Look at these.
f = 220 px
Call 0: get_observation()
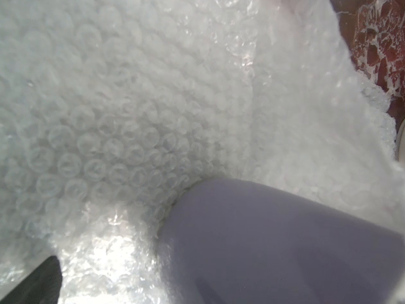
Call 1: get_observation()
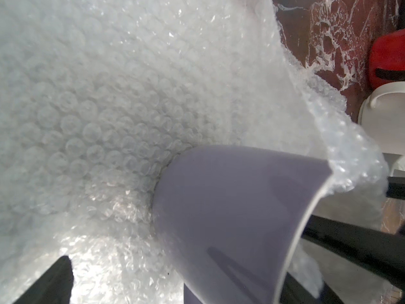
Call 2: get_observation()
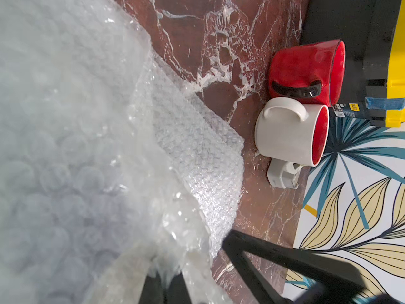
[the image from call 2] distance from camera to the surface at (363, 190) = 26.3 inches
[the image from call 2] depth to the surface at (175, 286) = 3.0 inches
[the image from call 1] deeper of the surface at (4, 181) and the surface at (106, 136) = The surface at (106, 136)
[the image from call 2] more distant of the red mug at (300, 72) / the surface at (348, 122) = The surface at (348, 122)
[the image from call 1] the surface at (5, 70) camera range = 3.0 inches
